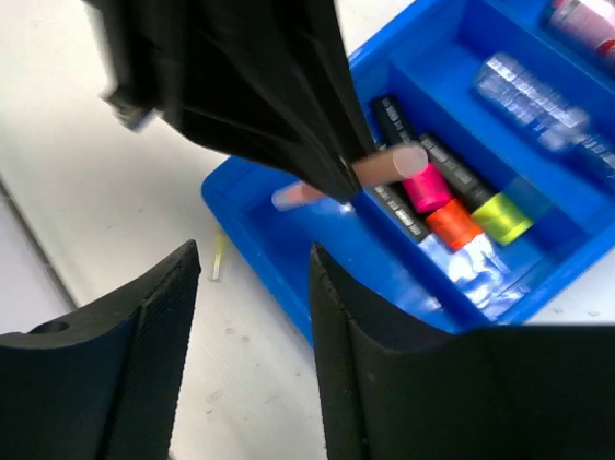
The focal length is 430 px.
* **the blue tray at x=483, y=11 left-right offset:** Right 6.6 inches.
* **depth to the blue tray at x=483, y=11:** 12.7 inches.
